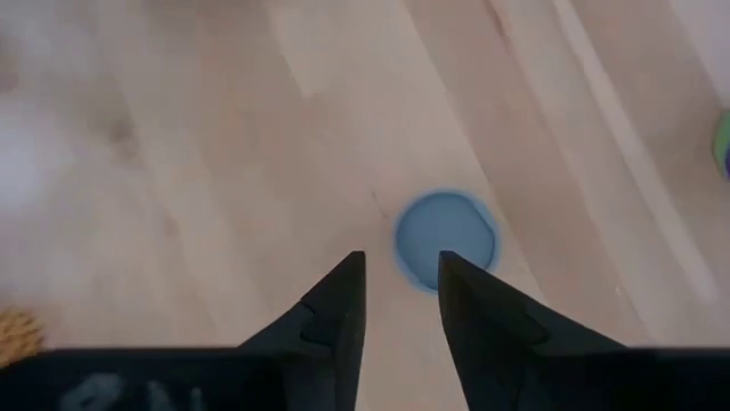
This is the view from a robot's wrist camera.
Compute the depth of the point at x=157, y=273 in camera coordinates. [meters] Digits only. 0.30
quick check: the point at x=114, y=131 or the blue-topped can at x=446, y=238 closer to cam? blue-topped can at x=446, y=238
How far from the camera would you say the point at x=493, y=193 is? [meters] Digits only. 0.25
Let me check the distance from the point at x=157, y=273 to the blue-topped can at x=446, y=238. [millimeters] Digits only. 239
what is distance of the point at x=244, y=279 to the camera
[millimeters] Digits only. 288
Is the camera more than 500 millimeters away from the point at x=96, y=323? No
